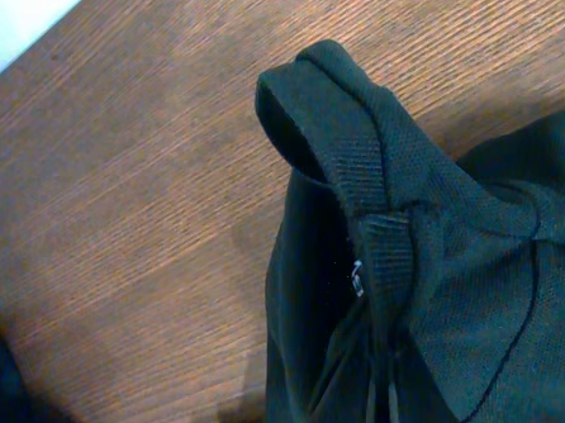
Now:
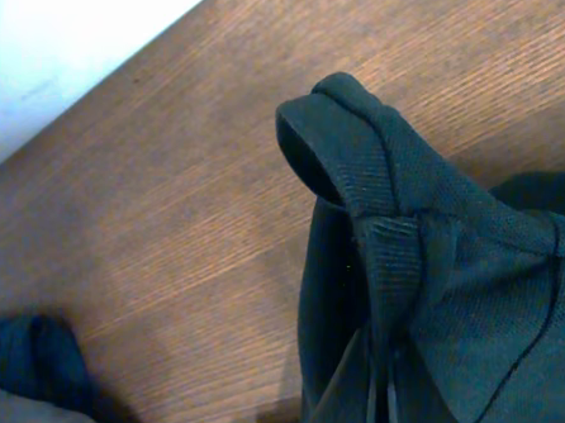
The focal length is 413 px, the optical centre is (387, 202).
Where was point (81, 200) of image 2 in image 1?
[2, 194]
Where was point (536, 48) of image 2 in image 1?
[487, 6]
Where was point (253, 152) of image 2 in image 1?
[189, 132]
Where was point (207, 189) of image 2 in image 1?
[141, 175]
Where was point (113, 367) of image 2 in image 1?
[51, 375]
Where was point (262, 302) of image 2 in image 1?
[208, 295]
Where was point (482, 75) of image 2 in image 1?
[431, 37]
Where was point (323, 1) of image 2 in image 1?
out of view
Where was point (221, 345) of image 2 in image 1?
[167, 343]
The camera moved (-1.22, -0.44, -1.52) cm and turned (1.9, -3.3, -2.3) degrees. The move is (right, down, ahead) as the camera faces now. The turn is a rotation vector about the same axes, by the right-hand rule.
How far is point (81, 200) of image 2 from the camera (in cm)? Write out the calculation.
Same point in image 1: (2, 194)
Lens distortion: small
Corrected for the turn = (2, 194) rotated by (-1.9, 3.3, 2.3) degrees = (45, 194)
Shift in x = 45 - 81 = -36 px
Pixels from centre = 45 - 387 = -342 px
Depth = (focal length · move right - pixels from centre · move ahead) / shift = (413 · (-1.22) - (-342) · (-1.52)) / (-36) = (-503.86 - 519.84) / (-36) = -1023.7 / (-36) = 28.4 cm
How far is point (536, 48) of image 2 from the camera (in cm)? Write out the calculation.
Same point in image 1: (487, 6)
Lens distortion: small
Corrected for the turn = (487, 6) rotated by (-1.9, 3.3, 2.3) degrees = (518, 24)
Shift in y = 24 - 48 = -24 px
Pixels from centre = 24 - 202 = -178 px
Depth = (focal length · move down - pixels from centre · move ahead) / shift = (413 · (-0.44) - (-178) · (-1.52)) / (-24) = (-181.72 - 270.56) / (-24) = -452.28 / (-24) = 18.8 cm
